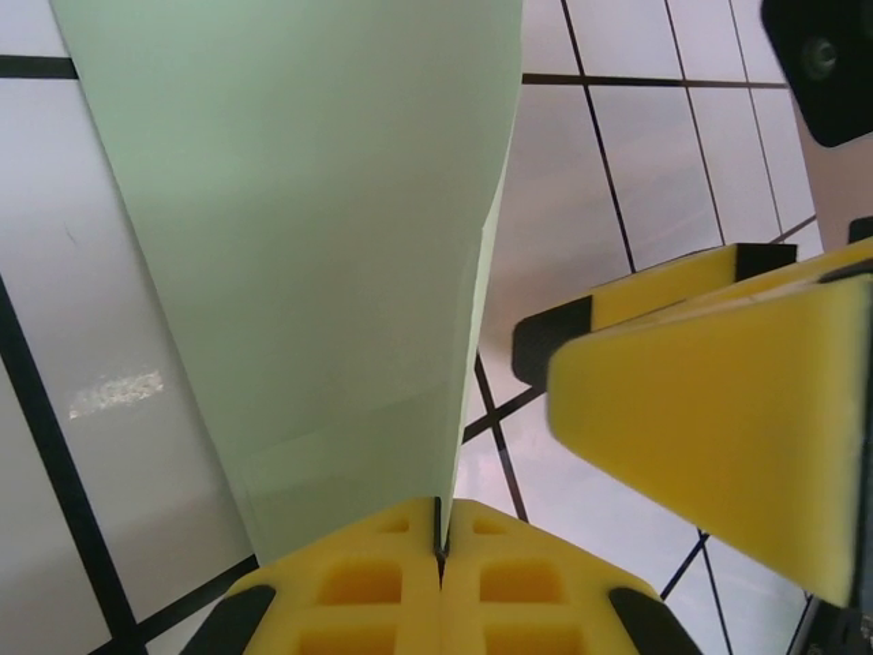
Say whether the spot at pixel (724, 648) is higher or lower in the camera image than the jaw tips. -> Lower.
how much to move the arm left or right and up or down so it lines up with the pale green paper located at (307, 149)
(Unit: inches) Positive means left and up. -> 1.2, 2.2
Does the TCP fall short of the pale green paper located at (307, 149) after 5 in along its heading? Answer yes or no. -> No.
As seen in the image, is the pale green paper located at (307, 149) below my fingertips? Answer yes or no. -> No.
